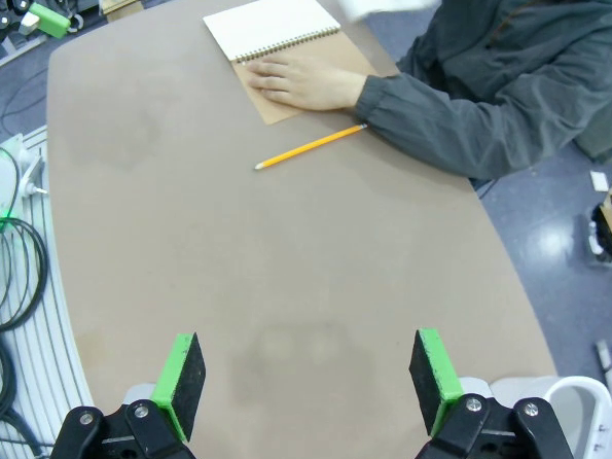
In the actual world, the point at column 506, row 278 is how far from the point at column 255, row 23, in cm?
about 58.6 centimeters
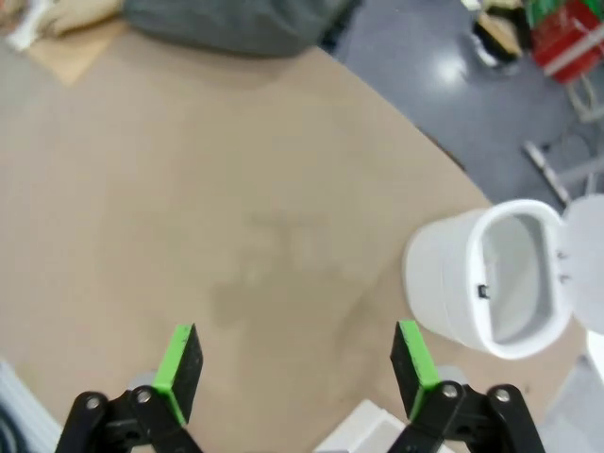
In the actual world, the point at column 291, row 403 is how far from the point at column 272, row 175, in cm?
about 25.3 centimeters
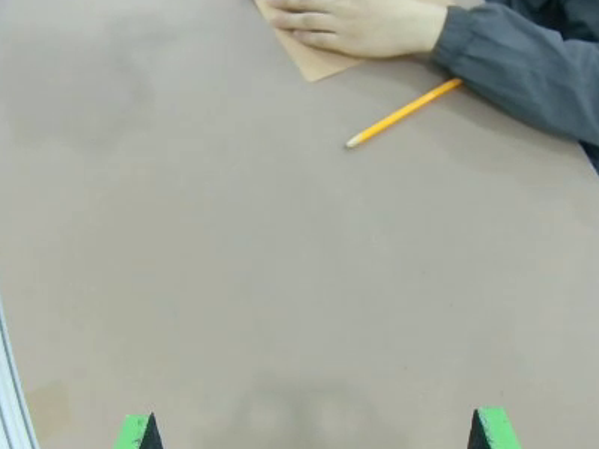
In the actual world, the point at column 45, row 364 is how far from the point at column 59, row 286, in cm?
about 7.1 centimeters
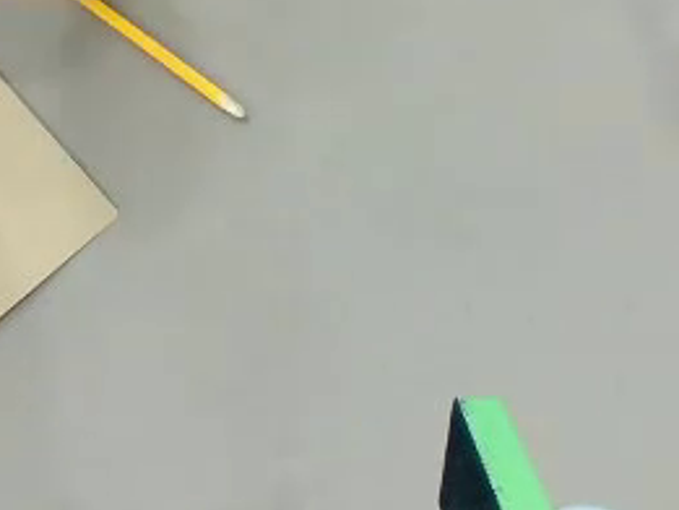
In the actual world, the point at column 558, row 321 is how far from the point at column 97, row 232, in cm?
about 23.3 centimeters
